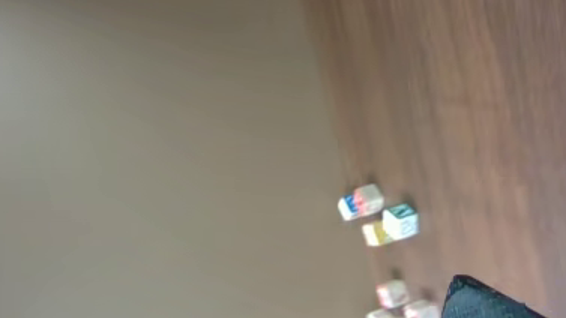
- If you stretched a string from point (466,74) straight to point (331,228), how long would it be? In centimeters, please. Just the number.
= 41.6
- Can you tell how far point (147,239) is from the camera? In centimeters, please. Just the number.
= 73.9
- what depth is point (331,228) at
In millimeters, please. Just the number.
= 829
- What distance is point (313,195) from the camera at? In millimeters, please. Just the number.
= 813
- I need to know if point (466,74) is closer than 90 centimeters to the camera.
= Yes
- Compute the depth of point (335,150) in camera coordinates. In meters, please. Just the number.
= 0.816
